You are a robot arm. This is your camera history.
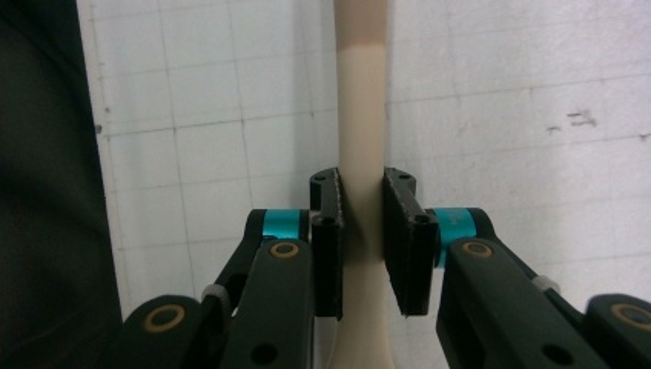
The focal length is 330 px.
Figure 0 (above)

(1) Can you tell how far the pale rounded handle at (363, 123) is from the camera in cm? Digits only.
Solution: 8.9
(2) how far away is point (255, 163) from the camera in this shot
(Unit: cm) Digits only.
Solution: 11.4
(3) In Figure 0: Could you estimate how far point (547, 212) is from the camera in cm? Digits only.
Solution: 11.2
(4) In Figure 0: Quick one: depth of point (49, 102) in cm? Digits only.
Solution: 16.6
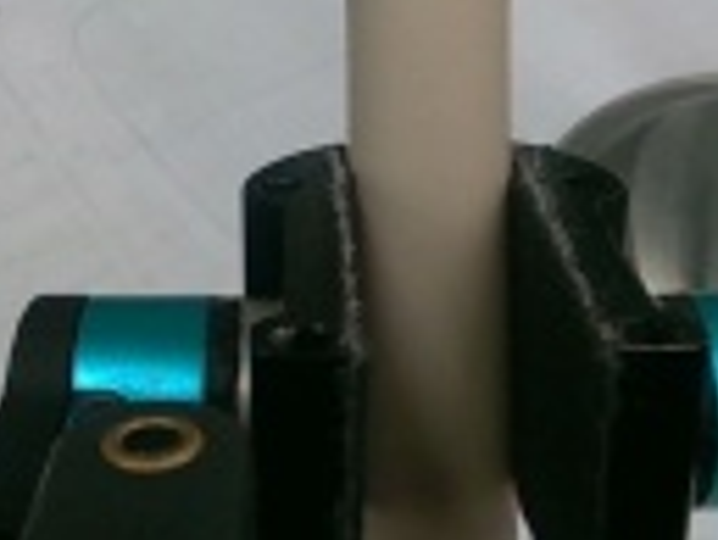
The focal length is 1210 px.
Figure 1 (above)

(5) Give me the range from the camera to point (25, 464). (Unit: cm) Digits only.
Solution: 7.6
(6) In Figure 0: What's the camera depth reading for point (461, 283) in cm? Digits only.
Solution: 6.2
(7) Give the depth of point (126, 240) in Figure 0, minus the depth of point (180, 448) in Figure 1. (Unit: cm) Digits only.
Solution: 5.0
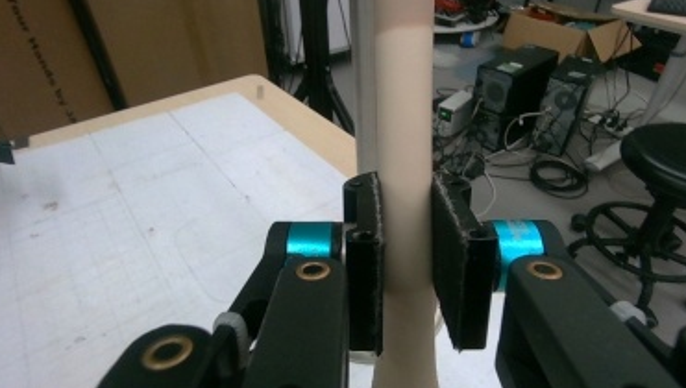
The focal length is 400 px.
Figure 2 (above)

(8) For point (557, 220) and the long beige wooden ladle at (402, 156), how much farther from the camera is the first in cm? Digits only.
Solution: 133.5
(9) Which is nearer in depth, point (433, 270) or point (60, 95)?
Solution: point (433, 270)
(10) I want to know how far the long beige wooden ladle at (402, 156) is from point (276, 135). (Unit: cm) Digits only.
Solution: 58.3
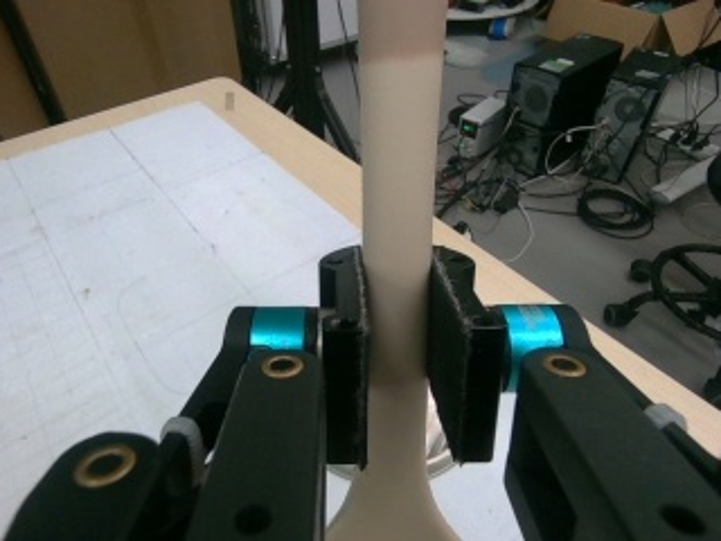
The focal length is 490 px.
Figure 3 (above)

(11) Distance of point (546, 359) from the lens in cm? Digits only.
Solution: 7.0
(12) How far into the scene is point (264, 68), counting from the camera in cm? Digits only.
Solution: 212.0
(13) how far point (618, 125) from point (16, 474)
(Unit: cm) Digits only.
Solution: 174.4
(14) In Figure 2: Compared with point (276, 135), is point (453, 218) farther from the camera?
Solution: No.
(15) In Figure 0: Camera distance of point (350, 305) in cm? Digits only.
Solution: 9.2
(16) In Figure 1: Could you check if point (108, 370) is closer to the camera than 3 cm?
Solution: No.
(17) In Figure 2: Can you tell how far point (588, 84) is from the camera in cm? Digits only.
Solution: 152.5
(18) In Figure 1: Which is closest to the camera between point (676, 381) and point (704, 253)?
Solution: point (676, 381)
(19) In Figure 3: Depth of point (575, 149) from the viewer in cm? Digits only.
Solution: 169.3
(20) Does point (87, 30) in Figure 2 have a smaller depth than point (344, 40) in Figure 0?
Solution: No.
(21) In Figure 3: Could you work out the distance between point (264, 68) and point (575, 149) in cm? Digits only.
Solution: 131.6
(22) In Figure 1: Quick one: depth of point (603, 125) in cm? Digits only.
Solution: 37.5
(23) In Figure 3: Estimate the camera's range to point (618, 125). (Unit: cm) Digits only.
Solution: 157.6
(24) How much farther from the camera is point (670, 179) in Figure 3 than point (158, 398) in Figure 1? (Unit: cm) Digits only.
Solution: 163.8
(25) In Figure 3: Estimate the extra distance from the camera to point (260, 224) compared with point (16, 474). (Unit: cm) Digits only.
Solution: 18.6
